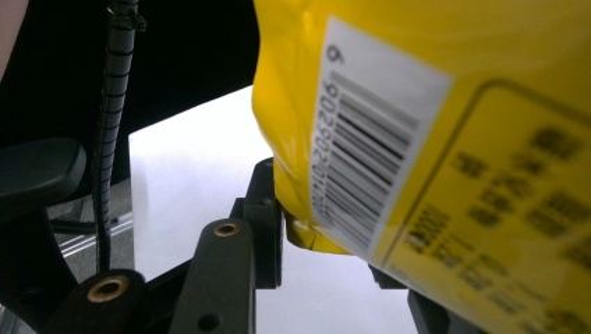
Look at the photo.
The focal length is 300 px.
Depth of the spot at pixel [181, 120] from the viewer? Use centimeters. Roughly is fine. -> It's roughly 41 centimeters from the lens.
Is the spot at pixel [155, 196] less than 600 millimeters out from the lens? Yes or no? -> Yes
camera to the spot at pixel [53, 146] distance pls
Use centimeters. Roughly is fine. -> Close to 28 centimeters.
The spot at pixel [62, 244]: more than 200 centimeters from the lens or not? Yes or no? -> No
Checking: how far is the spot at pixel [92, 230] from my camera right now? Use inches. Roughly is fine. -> About 46 inches.
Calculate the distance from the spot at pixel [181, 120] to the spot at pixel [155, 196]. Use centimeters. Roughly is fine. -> Around 13 centimeters.
